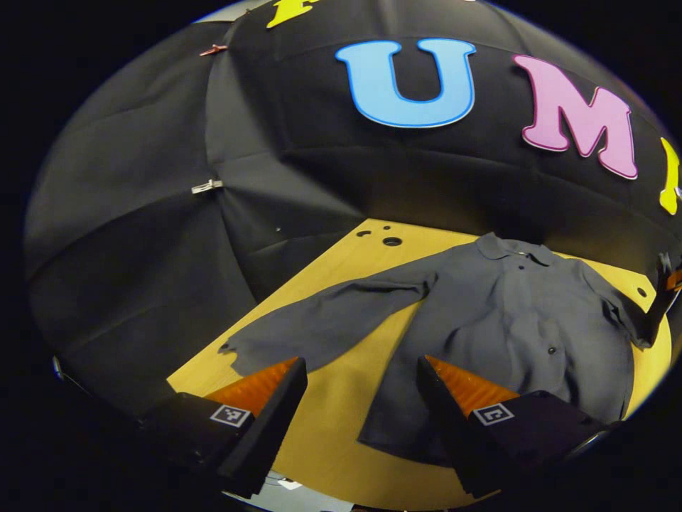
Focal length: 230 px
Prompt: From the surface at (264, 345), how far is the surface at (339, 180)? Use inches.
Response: 22.5 in.

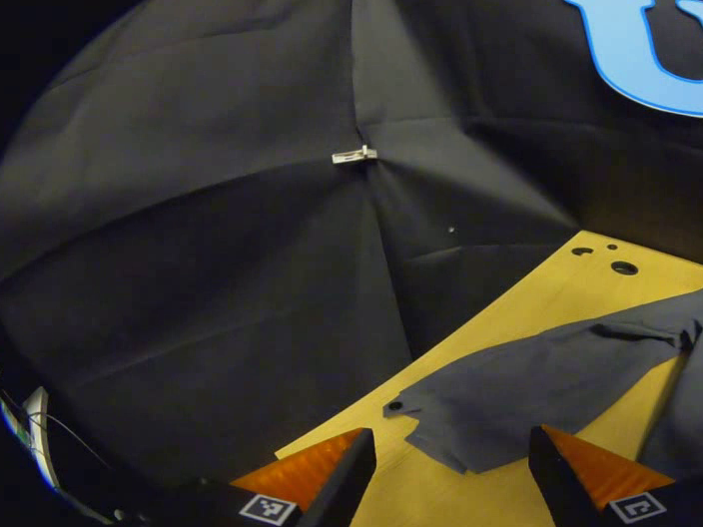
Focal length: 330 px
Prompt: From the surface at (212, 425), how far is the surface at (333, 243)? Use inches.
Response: 21.6 in.

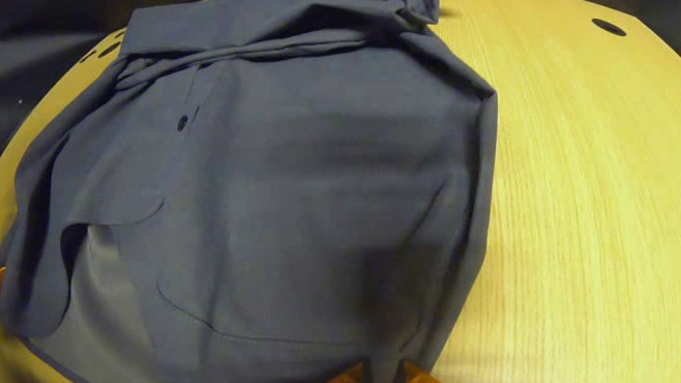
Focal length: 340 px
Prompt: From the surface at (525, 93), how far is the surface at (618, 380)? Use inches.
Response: 9.5 in.

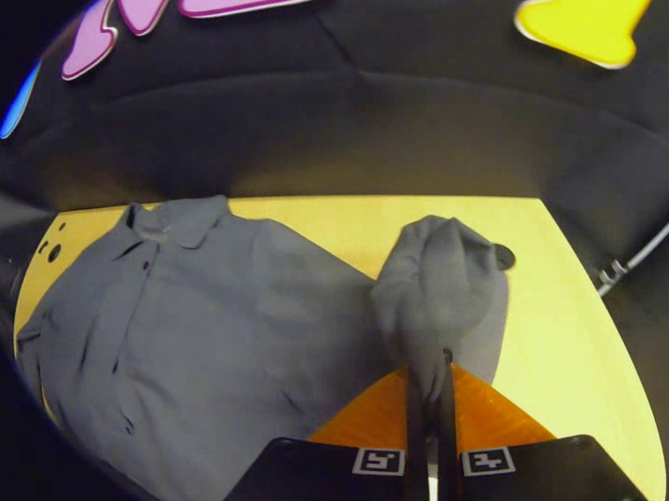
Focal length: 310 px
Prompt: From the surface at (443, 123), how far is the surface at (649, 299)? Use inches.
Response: 20.5 in.

